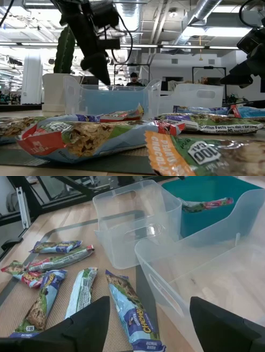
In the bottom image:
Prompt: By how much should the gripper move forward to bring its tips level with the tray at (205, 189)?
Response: Around 35.1 centimeters to go.

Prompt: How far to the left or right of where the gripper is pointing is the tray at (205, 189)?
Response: My estimate is 15.6 centimeters to the right.

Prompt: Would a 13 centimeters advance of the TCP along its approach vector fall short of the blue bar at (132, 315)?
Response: no

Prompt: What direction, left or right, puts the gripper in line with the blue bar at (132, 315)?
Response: The answer is left.

